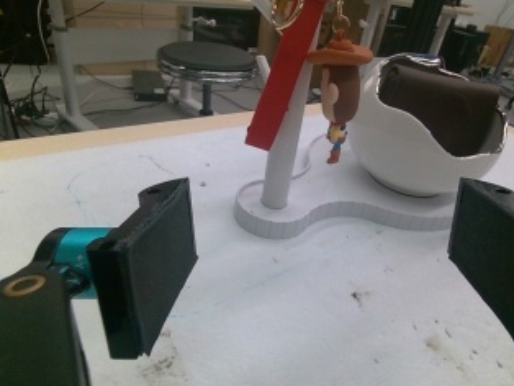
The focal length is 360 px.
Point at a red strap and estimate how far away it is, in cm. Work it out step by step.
Pixel: (300, 33)
Edge pixels: (272, 67), (297, 76)
Apparent size = sqrt((297 - 272)^2 + (76 - 67)^2) = 27 px
Real size: about 1.5 cm
Depth = focal length * real size / apparent size = 360 * 1.5 / 27 = 20.0 cm
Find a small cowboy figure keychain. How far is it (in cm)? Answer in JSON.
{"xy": [341, 58], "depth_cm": 18.7}
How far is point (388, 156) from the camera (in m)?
0.282
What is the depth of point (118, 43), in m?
1.651
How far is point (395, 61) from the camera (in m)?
0.305
